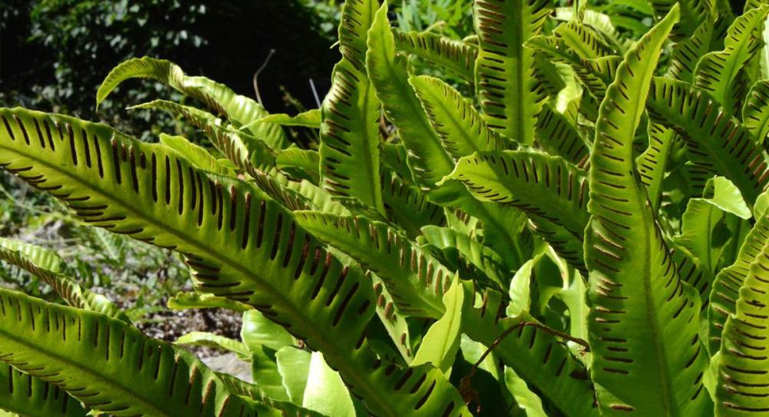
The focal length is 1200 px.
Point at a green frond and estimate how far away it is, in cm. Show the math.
Location: (199, 92)
Edges: (118, 66), (285, 135)
Size in pixels = √((285 - 118)² + (135 - 66)²) = 181 px
Actual size ≈ 17.6 cm
Distance from the camera = focal length · actual size / size in pixels = 1200 · 17.6 / 181 = 116.7 cm
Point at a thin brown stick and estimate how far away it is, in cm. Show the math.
Location: (496, 342)
Edges: (459, 384), (562, 332)
Size in pixels = √((562 - 459)² + (384 - 332)²) = 115 px
Actual size ≈ 7.7 cm
Distance from the camera = focal length · actual size / size in pixels = 1200 · 7.7 / 115 = 80.3 cm
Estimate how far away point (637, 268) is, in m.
0.739
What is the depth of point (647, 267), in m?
0.739
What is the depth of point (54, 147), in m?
0.676
